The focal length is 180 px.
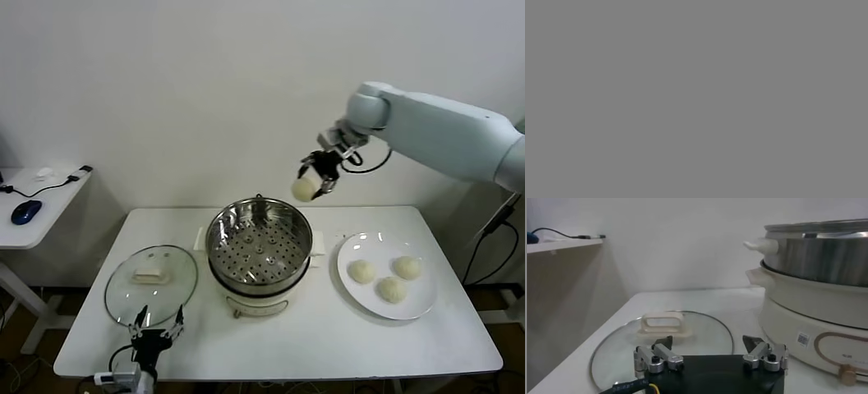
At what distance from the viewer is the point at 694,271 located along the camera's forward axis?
65.0 centimetres

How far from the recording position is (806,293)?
0.25 m

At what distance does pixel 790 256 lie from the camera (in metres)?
0.26

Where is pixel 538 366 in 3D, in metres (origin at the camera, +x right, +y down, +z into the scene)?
(-0.809, 0.346, 0.874)

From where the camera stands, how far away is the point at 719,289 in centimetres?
65.3

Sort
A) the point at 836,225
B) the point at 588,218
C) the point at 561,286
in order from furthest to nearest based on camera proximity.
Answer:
the point at 561,286 → the point at 588,218 → the point at 836,225

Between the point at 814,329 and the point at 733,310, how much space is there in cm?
25.1

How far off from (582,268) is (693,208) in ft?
1.57

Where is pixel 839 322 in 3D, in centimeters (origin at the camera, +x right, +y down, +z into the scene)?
(18.8, 3.3, 23.3)

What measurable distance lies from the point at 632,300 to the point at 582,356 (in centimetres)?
29.0

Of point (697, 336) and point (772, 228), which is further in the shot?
point (697, 336)

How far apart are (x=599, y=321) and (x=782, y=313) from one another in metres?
0.74

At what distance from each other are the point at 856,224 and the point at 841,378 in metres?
0.20

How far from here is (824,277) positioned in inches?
8.85

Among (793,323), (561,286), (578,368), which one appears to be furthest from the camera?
(561,286)

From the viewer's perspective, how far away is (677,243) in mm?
617

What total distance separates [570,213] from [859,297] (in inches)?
31.78

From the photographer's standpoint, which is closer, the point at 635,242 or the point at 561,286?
the point at 635,242

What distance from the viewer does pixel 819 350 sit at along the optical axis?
25.7cm

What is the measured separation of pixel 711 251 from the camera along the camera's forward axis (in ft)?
2.03

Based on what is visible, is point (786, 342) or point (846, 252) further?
point (786, 342)

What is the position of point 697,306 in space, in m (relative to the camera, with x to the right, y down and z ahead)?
(-0.006, 0.028, 0.533)

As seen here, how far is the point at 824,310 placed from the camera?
240 millimetres
